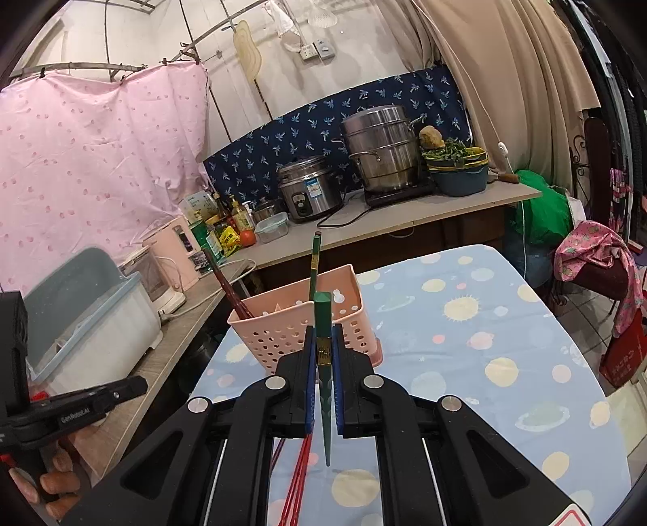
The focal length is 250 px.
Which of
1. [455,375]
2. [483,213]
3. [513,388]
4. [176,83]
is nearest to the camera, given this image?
[513,388]

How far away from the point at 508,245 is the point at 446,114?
26.16 inches

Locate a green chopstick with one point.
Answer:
[324,364]

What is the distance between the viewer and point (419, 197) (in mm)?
880

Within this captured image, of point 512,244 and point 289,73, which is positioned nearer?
point 512,244

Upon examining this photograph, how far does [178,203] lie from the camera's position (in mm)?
1124

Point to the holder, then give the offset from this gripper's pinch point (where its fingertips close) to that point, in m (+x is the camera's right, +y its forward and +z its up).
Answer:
(283,328), offset (-0.055, 0.191, -0.037)

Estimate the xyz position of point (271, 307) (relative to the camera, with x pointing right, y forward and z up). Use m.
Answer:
(-0.083, 0.382, -0.055)

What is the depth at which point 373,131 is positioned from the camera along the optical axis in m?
0.782

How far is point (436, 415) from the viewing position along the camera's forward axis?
0.062 meters

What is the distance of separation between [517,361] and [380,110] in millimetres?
856

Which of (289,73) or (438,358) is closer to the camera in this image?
(438,358)

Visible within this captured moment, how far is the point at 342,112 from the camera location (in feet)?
3.458

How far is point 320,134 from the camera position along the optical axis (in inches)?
44.46

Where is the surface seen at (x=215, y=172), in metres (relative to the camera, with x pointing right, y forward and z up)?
(-0.644, 1.293, 0.584)

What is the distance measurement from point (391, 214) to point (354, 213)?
0.616 feet

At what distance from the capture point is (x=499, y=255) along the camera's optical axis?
0.455m

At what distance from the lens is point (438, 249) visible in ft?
2.837

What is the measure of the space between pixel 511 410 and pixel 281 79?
5.186 ft
